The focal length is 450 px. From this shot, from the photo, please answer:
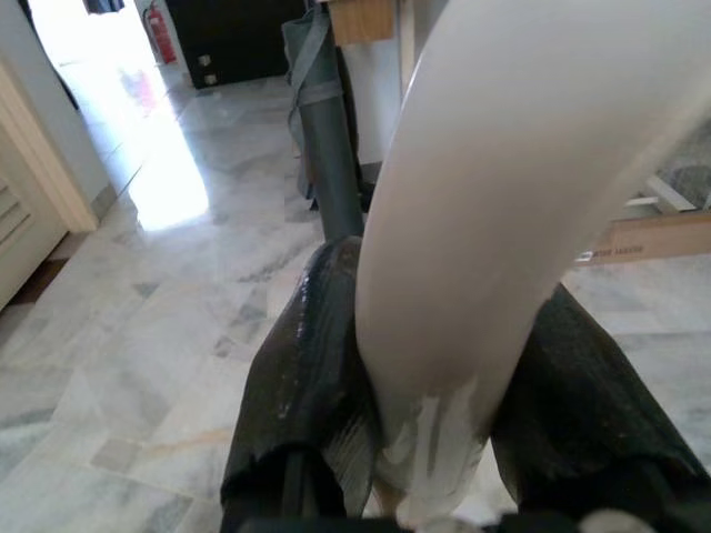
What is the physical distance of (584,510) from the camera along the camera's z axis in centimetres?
7.7

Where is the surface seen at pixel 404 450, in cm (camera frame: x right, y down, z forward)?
(0.8, 3.0, 7.1)

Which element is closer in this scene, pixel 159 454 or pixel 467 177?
pixel 467 177

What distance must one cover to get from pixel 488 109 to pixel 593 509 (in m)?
0.07

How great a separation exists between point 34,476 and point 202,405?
35.5cm

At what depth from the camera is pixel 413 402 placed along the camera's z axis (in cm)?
6.4

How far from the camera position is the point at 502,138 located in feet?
0.22

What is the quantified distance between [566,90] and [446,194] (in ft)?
0.07

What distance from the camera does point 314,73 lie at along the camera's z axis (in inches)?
43.15

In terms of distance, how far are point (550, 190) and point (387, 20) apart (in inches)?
39.54

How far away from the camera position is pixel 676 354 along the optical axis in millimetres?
983

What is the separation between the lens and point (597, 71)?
6.2 cm

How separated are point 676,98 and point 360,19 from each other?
1005mm

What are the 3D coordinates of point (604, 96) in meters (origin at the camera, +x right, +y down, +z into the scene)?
(0.035, -0.023, 0.063)

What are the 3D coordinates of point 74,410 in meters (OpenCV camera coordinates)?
(-0.671, 0.356, 1.068)

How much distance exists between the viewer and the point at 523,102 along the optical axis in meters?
0.07

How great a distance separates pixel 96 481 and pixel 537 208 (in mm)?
1122

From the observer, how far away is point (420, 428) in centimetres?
6.7

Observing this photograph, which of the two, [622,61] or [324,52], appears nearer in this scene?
[622,61]

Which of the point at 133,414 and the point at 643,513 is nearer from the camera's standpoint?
the point at 643,513

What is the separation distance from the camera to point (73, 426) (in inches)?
40.61
